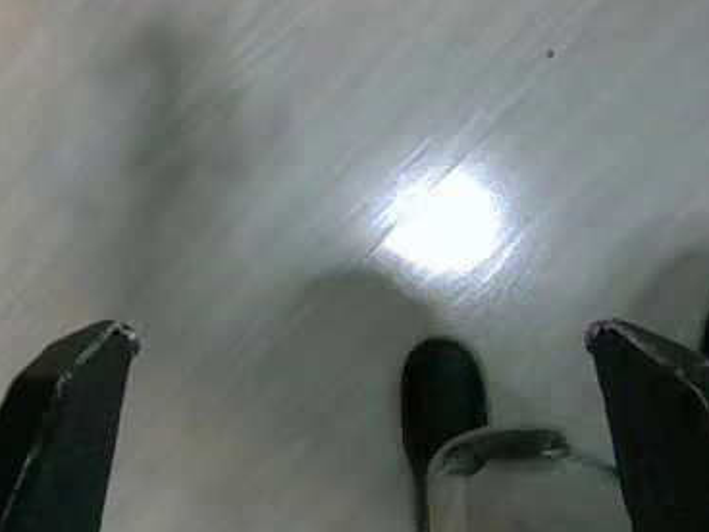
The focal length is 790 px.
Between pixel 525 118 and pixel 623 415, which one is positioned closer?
pixel 623 415

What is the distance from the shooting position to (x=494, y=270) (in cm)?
64.8

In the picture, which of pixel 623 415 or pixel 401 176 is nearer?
pixel 623 415

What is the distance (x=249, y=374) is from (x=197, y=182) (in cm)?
16.3

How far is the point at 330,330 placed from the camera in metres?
0.647

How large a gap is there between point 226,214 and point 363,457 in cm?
23.1

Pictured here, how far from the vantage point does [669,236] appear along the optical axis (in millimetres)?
652

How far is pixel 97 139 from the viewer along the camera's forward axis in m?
0.619

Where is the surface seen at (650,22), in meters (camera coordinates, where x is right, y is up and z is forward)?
(0.235, 0.195, 0.623)

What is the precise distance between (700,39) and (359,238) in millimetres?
316

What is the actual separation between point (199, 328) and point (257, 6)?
264mm

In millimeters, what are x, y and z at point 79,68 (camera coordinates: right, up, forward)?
(-221, 160, 612)

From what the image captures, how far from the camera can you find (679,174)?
0.646 m

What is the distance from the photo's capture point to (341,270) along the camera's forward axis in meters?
0.642

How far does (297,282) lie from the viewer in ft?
2.098

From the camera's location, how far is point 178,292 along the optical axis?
0.635m

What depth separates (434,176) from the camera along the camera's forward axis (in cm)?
63.5

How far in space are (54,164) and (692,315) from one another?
1.766 feet

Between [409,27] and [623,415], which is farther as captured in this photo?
[409,27]

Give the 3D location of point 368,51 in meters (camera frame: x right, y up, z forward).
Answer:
(0.012, 0.172, 0.619)

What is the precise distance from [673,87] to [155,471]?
0.526m
